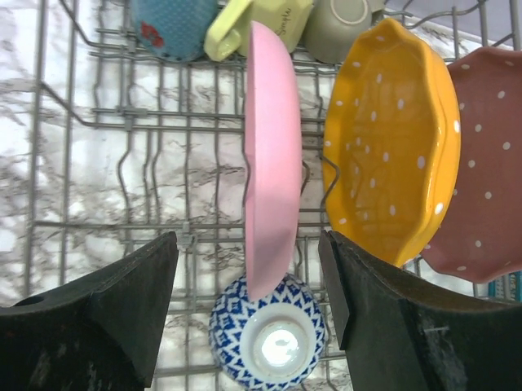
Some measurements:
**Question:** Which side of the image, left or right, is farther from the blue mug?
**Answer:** Right.

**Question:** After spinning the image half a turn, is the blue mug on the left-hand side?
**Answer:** No.

